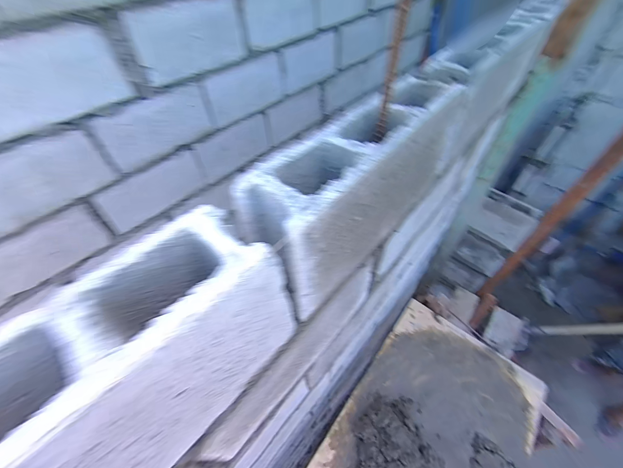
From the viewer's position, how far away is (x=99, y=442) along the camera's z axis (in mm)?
177

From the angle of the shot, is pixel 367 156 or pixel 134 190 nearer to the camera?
pixel 367 156

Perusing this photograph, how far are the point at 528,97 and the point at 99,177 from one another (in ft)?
4.83

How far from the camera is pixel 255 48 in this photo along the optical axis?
1117 mm

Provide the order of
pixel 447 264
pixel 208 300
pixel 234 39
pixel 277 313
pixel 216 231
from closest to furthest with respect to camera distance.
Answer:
pixel 208 300
pixel 216 231
pixel 277 313
pixel 234 39
pixel 447 264

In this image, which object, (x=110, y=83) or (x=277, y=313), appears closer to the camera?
(x=277, y=313)

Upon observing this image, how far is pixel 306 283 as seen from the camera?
317 millimetres

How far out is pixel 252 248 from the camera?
0.23 meters

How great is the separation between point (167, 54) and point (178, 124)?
227 millimetres

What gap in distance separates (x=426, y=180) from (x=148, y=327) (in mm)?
511

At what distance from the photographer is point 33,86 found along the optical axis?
710 mm

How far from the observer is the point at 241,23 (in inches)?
40.62

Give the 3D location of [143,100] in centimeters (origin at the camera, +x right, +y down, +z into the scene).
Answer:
(-57.8, -45.8, 92.2)

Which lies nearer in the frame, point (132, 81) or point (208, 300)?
point (208, 300)

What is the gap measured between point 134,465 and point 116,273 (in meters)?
0.16

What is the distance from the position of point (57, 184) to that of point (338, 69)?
56.64 inches

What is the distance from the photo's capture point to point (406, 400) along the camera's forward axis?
0.94 m

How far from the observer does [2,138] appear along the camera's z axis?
0.70 m

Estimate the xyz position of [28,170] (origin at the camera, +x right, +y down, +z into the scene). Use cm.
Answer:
(-81.7, -18.4, 77.2)

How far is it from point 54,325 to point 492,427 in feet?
4.09

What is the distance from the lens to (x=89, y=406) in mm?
155

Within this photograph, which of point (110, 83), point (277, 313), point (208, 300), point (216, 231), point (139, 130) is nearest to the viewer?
point (208, 300)

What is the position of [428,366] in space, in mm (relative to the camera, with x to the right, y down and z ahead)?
(439, 493, 1001)
